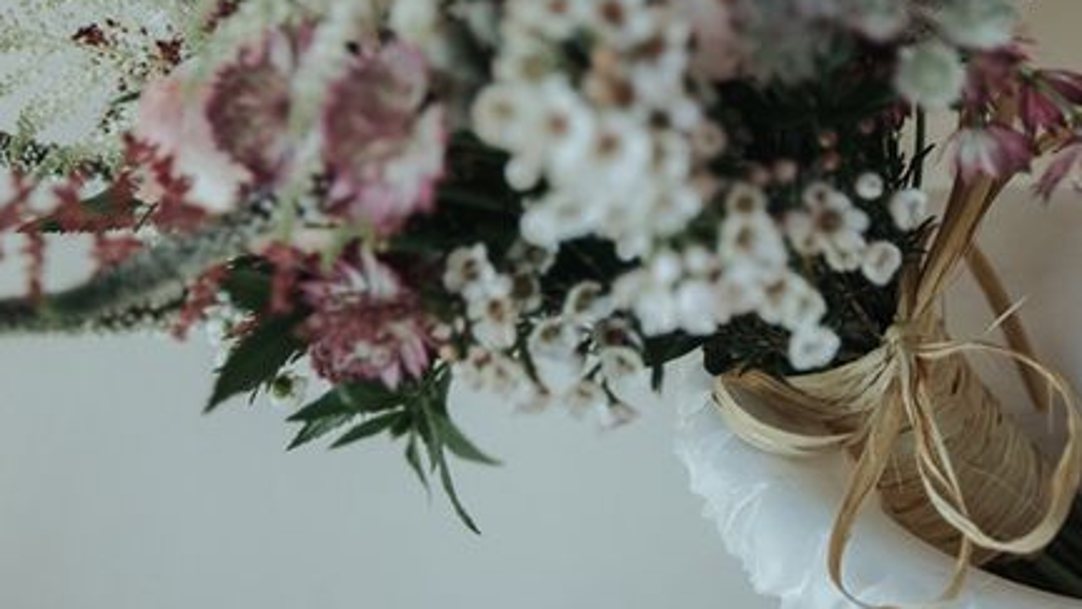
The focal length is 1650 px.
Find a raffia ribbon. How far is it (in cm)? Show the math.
Position in the image: (925, 424)
Endpoints: (905, 279), (985, 560)
Size in pixels = sqrt((985 - 905)**2 + (560 - 279)**2) = 292 px
True size ~ 8.9 cm
Depth = focal length * true size / size in pixels = 1650 * 8.9 / 292 = 50.3 cm
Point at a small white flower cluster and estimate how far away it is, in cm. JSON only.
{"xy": [597, 111], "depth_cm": 32.7}
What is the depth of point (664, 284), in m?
0.354
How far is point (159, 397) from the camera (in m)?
0.664
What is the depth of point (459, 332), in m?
0.390
